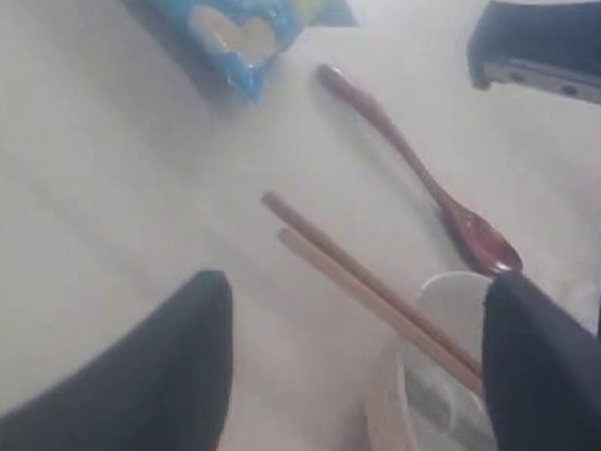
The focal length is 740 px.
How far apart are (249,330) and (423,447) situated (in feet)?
0.346

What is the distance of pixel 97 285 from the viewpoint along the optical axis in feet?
1.010

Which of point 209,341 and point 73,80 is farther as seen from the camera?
point 73,80

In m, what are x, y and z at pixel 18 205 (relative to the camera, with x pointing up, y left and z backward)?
(0.009, 0.108, -0.301)

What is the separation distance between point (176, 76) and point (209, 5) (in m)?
0.040

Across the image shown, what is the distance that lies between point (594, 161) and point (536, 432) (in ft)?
1.962

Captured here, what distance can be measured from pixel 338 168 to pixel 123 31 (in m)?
0.138

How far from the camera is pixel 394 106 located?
0.484 m

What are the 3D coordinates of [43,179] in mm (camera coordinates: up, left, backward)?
(19, 103, -312)

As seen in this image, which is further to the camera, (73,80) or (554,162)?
(554,162)

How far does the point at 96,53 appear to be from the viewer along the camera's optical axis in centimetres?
35.3

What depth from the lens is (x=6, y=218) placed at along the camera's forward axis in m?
0.296

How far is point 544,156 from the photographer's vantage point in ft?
1.919

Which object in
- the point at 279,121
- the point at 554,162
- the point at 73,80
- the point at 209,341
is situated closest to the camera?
the point at 209,341

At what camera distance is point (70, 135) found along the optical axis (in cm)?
32.7

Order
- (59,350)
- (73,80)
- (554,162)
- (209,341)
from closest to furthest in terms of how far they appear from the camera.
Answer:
1. (209,341)
2. (59,350)
3. (73,80)
4. (554,162)

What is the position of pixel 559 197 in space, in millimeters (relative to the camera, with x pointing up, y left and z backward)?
(21, -202, -571)

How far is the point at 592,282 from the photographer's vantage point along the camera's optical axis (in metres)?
0.546

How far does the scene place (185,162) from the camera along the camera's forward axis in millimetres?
359

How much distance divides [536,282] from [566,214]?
0.311 ft

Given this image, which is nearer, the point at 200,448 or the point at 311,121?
the point at 200,448

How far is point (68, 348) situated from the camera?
0.956 ft

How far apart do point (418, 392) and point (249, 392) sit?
0.326 ft
